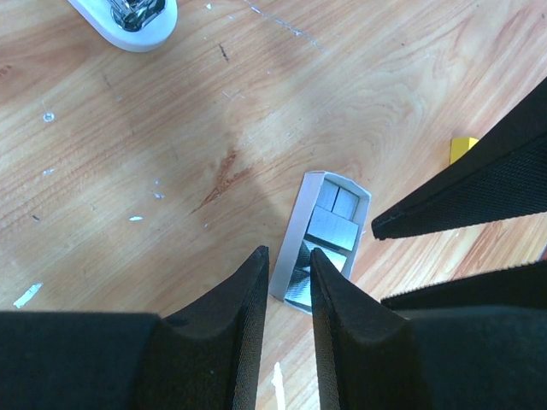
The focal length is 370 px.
the spot at (540, 38) vs the spot at (509, 324), which is further away
Answer:
spot at (540, 38)
Of the spot at (269, 138) and the spot at (249, 373), which one is farther from the camera?
Answer:
spot at (269, 138)
Can you tell how far the spot at (189, 168) is from the camera? Report lengths in inches. Just the number.
Answer:
5.4
Estimate depth: the spot at (133, 225). Report lengths in inches. Just the number.
Answer:
5.0
is the spot at (269, 196) further away than 10 in from cam
Answer:
No
